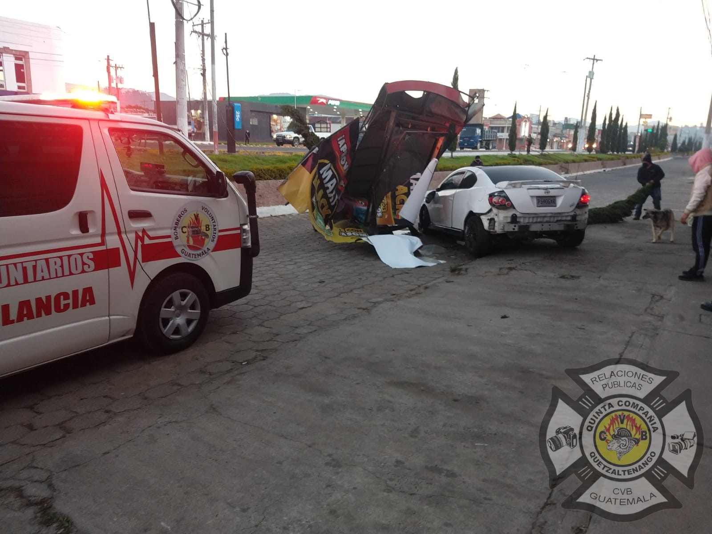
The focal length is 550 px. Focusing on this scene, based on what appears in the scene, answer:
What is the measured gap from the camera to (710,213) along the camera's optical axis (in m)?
6.93

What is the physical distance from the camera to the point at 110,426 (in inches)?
143

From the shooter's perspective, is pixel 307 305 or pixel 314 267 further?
pixel 314 267

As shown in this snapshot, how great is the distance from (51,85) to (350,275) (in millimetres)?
36357

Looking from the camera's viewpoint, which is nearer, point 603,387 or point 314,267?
point 603,387

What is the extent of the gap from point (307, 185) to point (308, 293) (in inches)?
132

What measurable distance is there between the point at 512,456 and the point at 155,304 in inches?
119

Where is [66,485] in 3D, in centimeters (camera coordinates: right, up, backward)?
(-158, -119, -300)

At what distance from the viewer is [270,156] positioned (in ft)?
61.1

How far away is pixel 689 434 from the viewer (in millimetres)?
3488

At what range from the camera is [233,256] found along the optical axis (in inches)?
210

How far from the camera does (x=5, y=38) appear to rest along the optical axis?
33.1m

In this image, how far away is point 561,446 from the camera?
3.38 metres

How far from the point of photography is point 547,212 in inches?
344

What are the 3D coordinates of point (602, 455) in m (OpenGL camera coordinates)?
(1.46, -1.12, -3.25)

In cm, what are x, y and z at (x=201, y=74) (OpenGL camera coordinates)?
(-1056, 1312, -3750)

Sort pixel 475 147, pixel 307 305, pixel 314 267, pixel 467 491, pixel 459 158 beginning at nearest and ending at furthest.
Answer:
pixel 467 491 → pixel 307 305 → pixel 314 267 → pixel 459 158 → pixel 475 147

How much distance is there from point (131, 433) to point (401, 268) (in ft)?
18.6

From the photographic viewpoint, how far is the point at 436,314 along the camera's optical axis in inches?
244

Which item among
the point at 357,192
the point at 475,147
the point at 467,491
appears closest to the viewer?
the point at 467,491

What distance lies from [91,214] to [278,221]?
31.0ft

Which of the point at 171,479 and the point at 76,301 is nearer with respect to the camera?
the point at 171,479

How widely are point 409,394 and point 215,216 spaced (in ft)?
7.99
